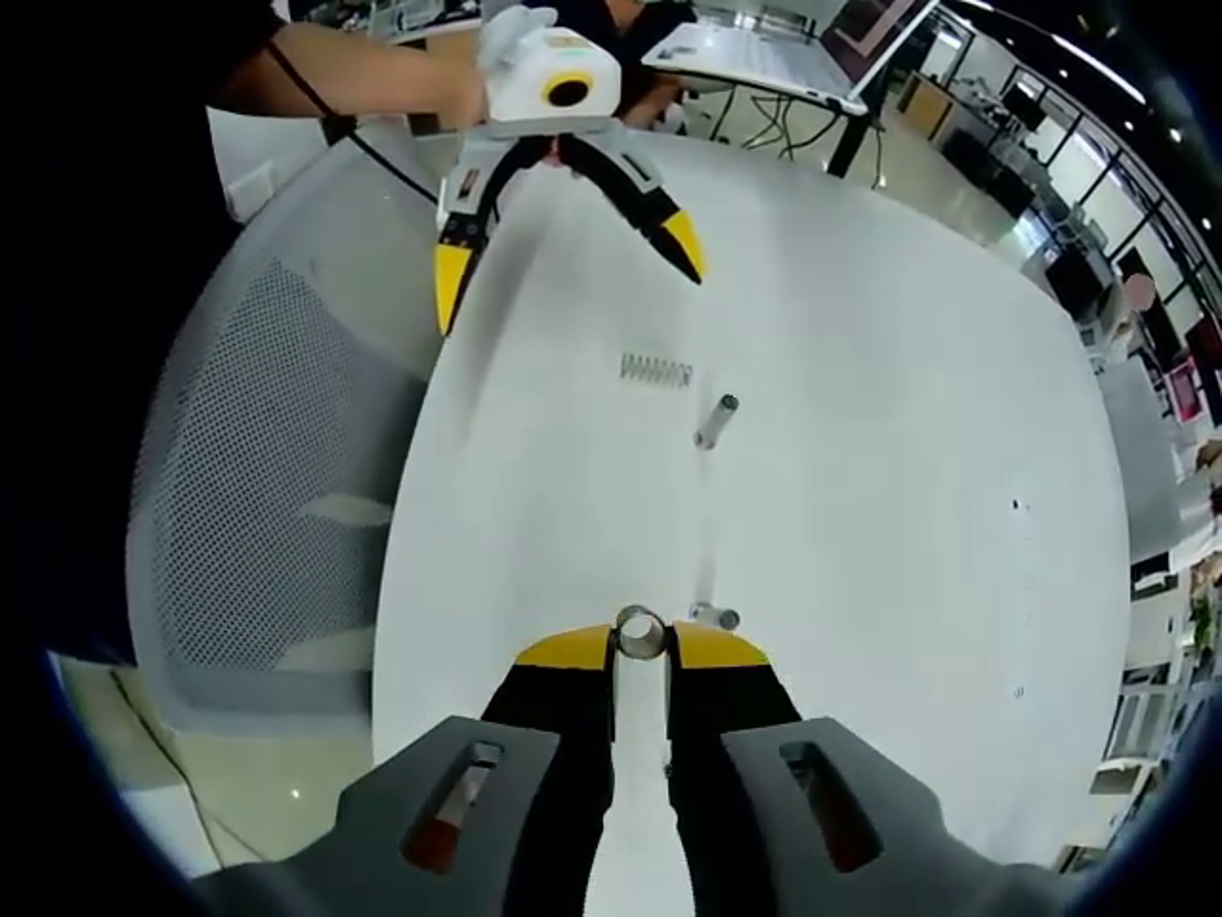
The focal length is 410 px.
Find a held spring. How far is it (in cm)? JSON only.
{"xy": [642, 631], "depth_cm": 12.7}
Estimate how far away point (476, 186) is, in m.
0.18
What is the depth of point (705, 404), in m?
0.29
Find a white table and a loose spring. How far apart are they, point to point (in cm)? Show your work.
White table: pixel (898, 421), depth ≈ 30.4 cm
Loose spring: pixel (657, 371), depth ≈ 29.8 cm
Offset across the image ≈ 22.2 cm
Depth offset = 30.4 - 29.8 = 0.6 cm
Total distance = √(offset across the image² + depth offset²) = √(22.2² + 0.6²) = 22.2 cm
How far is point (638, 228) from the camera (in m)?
0.24
